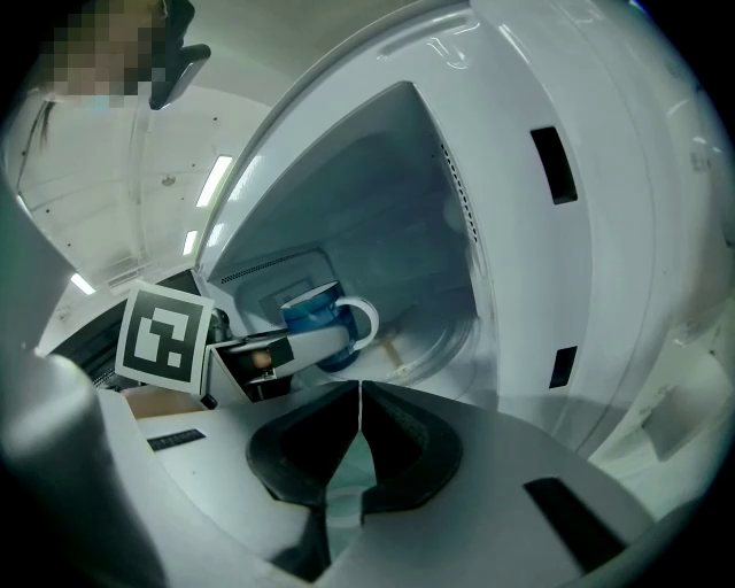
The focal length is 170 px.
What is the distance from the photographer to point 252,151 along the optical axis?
70 millimetres

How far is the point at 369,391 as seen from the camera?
9.0 cm

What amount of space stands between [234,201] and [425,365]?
203 mm

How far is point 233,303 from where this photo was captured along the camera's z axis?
21.0cm

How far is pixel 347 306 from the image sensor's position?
0.173 m

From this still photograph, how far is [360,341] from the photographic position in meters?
0.176

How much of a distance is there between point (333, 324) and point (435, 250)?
0.727 ft

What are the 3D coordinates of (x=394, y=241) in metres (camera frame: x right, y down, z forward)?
(0.053, -0.097, 0.312)

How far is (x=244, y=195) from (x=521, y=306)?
0.498 feet

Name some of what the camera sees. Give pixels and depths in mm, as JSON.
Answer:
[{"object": "turntable", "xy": [449, 343], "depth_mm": 162}, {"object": "handle", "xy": [373, 322], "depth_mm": 159}]

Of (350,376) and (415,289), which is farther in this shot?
(415,289)

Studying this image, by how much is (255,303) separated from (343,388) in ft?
0.776

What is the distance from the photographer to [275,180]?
0.074 m

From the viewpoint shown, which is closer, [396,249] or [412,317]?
[412,317]

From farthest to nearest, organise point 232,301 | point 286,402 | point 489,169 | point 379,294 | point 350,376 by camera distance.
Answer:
1. point 379,294
2. point 232,301
3. point 350,376
4. point 286,402
5. point 489,169

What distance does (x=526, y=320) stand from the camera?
0.050 meters

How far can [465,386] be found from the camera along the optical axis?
4.53 inches

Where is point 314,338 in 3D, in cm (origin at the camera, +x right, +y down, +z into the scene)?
(-4.4, 3.7, 14.2)
